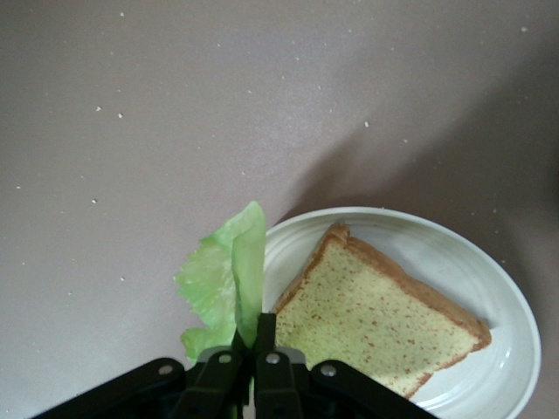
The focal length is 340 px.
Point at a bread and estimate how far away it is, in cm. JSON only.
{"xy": [354, 310], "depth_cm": 20.3}
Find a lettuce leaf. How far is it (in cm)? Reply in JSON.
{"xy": [220, 278], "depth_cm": 15.9}
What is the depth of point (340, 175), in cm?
20.9
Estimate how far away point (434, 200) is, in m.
0.197
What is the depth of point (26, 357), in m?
0.413
